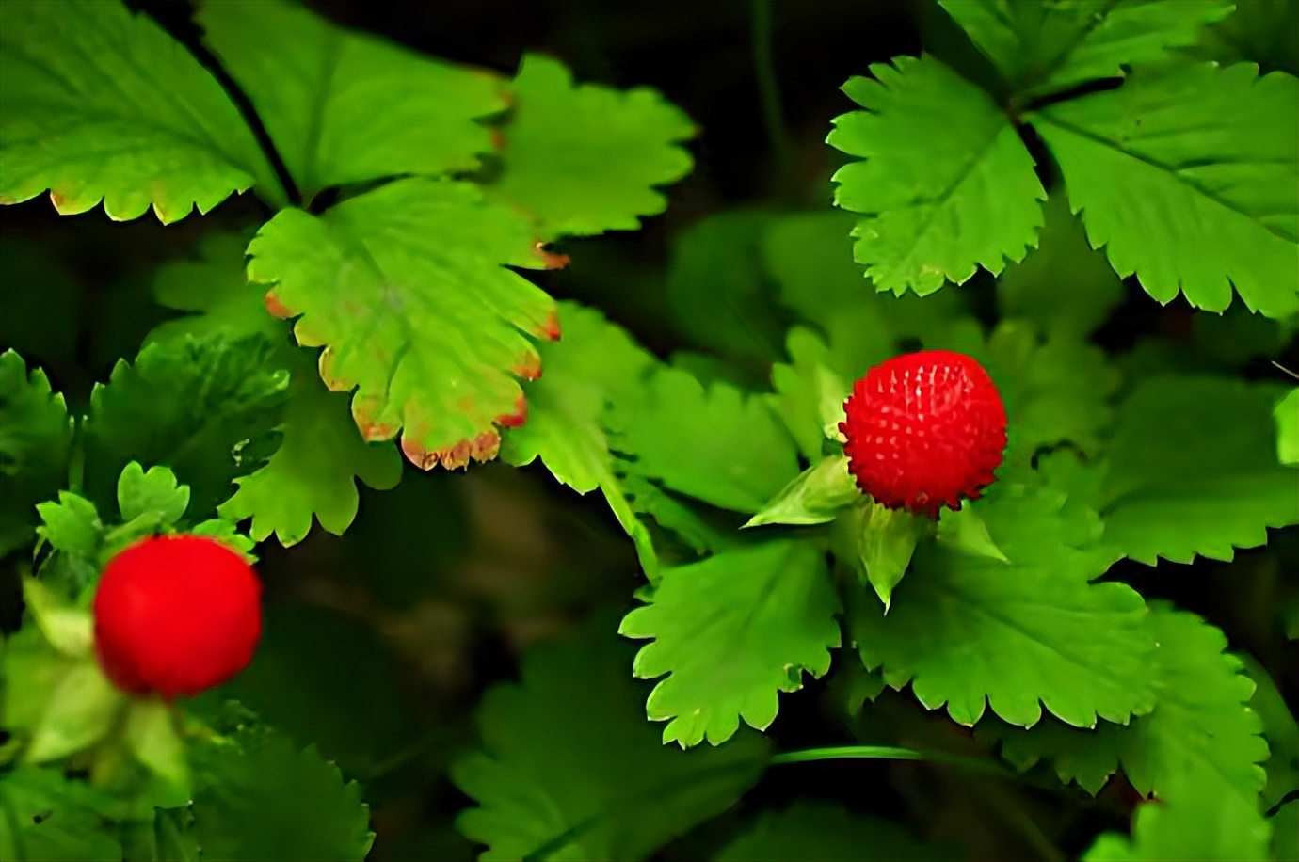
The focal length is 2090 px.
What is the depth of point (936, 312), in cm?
18.6
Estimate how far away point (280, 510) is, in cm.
16.6
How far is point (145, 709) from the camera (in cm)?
14.0
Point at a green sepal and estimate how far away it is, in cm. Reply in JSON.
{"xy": [812, 496], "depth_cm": 16.4}
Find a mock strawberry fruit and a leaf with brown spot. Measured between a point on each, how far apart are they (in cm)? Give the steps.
Mock strawberry fruit: pixel (923, 431), depth ≈ 15.3 cm
Leaf with brown spot: pixel (414, 311), depth ≈ 16.6 cm
Difference in the image plane ≈ 4.0 cm
Depth difference = 16.6 − 15.3 = 1.3 cm
Straight-line distance = √(difference in the image plane² + depth difference²) = √(4.0² + 1.3²) = 4.2 cm
